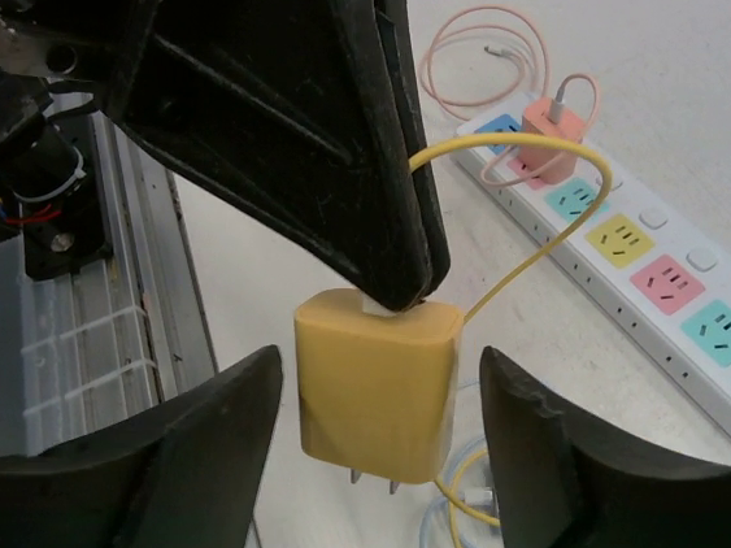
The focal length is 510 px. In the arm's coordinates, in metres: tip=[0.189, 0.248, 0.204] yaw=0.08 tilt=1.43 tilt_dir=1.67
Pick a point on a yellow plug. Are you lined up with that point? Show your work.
Yellow plug: pixel (377, 375)
Where the gripper would land, going straight down: (380, 359)
Gap right in the picture ≈ 0.002 m
Gap up in the picture ≈ -0.013 m
Picture right, in the arm's axes = (cos(yaw), sin(yaw)) = (cos(0.08), sin(0.08)) = (0.997, 0.080)
Picture up, in the arm's axes = (-sin(yaw), cos(yaw)) = (-0.080, 0.997)
Move = gap right × picture right + gap up × picture up = 0.002 × (0.997, 0.080) + (-0.013) × (-0.080, 0.997) = (0.003, -0.013) m
Target = tip + move = (0.189, 0.248) + (0.003, -0.013) = (0.192, 0.235) m
Distance to move = √(0.003² + (-0.013)²) = 0.013 m
Lined up (within 0.02 m)? 0.013 < 0.02, so yes
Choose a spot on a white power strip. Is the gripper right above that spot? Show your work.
White power strip: pixel (722, 334)
Where the gripper would land, going straight down: (380, 359)
Gap right in the picture ≈ 0.183 m
Gap up in the picture ≈ 0.078 m
Picture right, in the arm's axes = (cos(yaw), sin(yaw)) = (cos(0.08), sin(0.08)) = (0.997, 0.080)
Picture up, in the arm's axes = (-sin(yaw), cos(yaw)) = (-0.080, 0.997)
Move = gap right × picture right + gap up × picture up = 0.183 × (0.997, 0.080) + 0.078 × (-0.080, 0.997) = (0.176, 0.092) m
Target = tip + move = (0.189, 0.248) + (0.176, 0.092) = (0.365, 0.340) m
Distance to move = √(0.176² + 0.092²) = 0.199 m
Lined up (within 0.02 m)? 0.199 ≥ 0.02, so no
